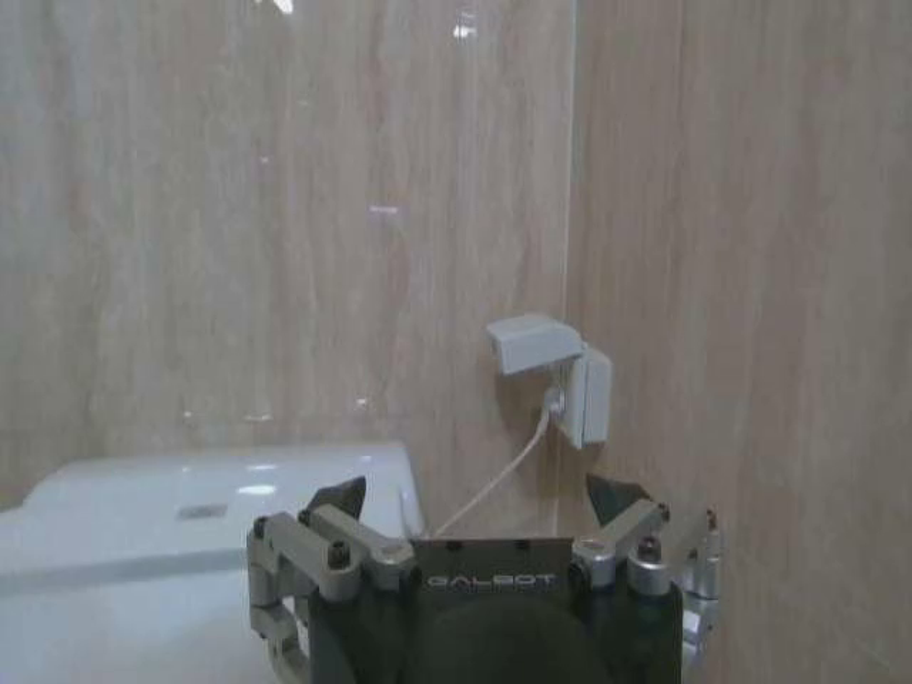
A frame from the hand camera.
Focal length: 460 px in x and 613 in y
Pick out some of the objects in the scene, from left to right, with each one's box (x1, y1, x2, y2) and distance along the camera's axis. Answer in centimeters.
- white toilet: [0, 443, 425, 684], 37.4 cm
- white power cord: [433, 388, 564, 537], 64.2 cm
- white electrical outlet box: [487, 314, 586, 375], 59.5 cm
- white electrical outlet box: [557, 348, 613, 449], 61.0 cm

